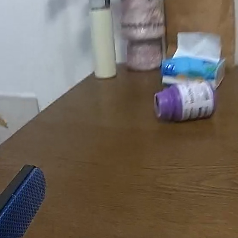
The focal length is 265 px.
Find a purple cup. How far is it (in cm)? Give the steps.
Location: (186, 102)
Edge pixels: (153, 104), (215, 98)
Size in pixels = √((215 − 153)² + (104 − 98)²) = 62 px
Actual size ≈ 10.5 cm
Distance from the camera = focal length × actual size ÷ size in pixels = 265 × 10.5 ÷ 62 = 44.9 cm
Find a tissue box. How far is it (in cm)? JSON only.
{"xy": [194, 66], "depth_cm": 60.4}
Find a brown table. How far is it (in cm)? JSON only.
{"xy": [123, 187], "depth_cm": 30.2}
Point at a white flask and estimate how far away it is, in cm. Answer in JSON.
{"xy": [103, 41], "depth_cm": 69.0}
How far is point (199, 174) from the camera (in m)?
0.318
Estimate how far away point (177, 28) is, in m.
0.770
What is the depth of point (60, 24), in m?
0.899
